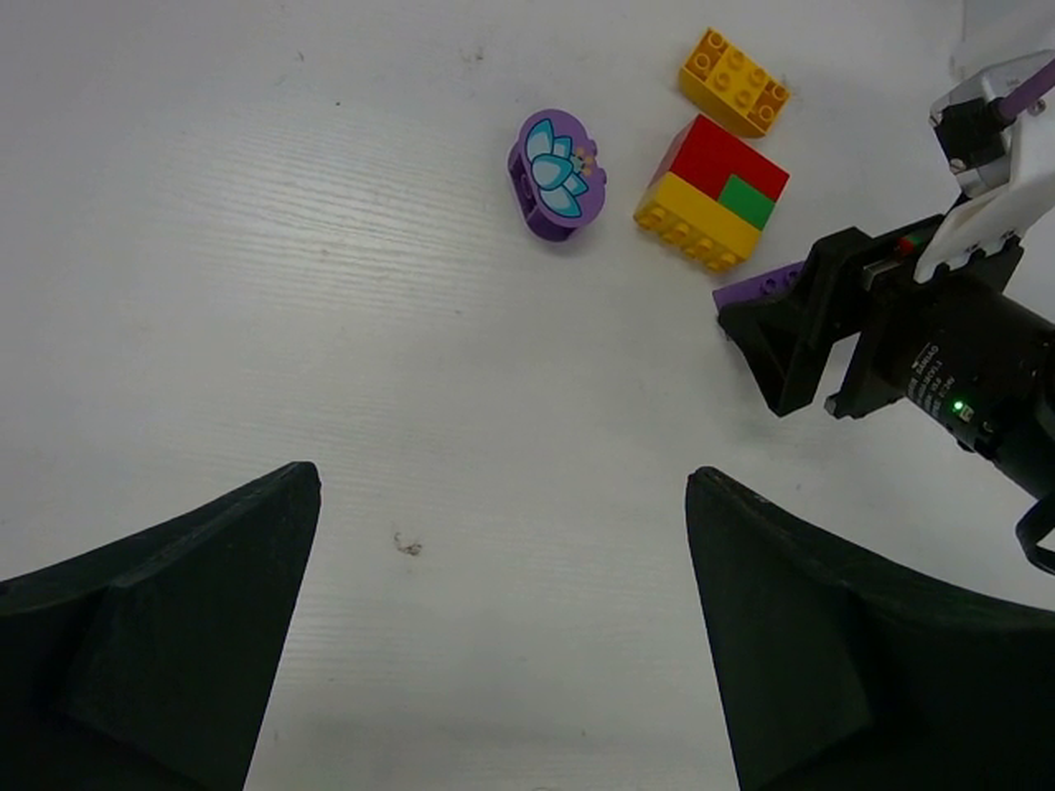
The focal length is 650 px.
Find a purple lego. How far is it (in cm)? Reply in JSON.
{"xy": [557, 180], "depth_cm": 32.9}
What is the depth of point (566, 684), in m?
0.358
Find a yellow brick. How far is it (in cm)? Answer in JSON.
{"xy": [719, 78], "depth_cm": 36.1}
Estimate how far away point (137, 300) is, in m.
0.320
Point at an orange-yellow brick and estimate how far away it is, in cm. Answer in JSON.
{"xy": [686, 218], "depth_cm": 34.6}
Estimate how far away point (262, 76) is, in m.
0.333
